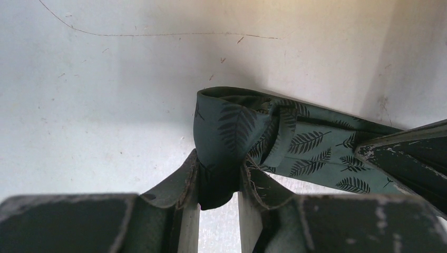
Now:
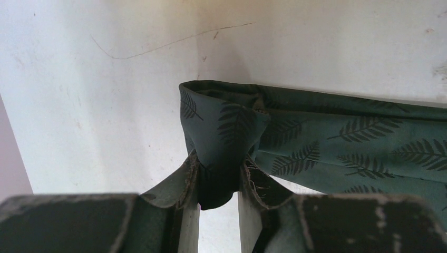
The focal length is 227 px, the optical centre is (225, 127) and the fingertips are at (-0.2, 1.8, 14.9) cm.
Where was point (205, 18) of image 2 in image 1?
[233, 20]
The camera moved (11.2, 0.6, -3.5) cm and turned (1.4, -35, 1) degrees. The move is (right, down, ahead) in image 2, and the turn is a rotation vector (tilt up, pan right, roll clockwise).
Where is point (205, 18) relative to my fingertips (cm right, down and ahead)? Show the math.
Match in image 1: (233, 20)
Lens distortion: small
With the camera's turn undone = (233, 20) rotated by (-1.4, 35, -1) degrees = (392, 0)
Disparity in x = 392 - 205 = 187 px
Pixels from centre = 392 - 225 = 167 px
Depth = (focal length * move right - pixels from centre * move ahead) / disparity = (227 * 11.2 - 167 * (-3.5)) / 187 = (2542.4 - (-584.5)) / 187 = 3126.9 / 187 = 16.7 cm
Right of the camera = (x - centre x) * depth / focal length = (205 - 225) * 16.7 / 227 = -1.5 cm
Down from the camera = (y - centre y) * depth / focal length = (18 - 127) * 16.7 / 227 = -8.0 cm
Offset = (right, down, depth) - fingertips = (-1.5, -8.0, 16.7) - (-0.2, 1.8, 14.9) = (-1.3, -9.8, 1.8) cm
If I closed now, would that point be between the fingertips? no
